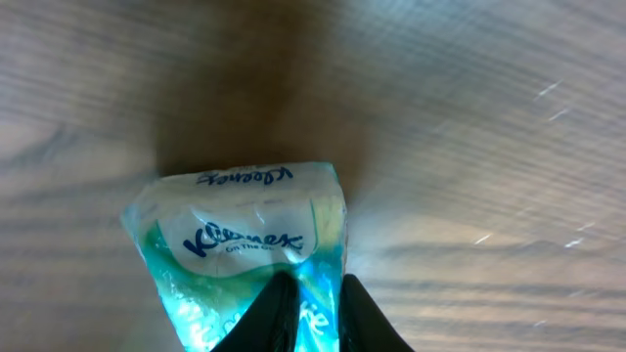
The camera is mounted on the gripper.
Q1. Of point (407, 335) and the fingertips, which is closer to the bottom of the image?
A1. Point (407, 335).

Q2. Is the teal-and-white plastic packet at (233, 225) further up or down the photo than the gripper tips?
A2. Up.

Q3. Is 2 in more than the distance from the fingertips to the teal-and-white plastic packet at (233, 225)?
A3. Yes.

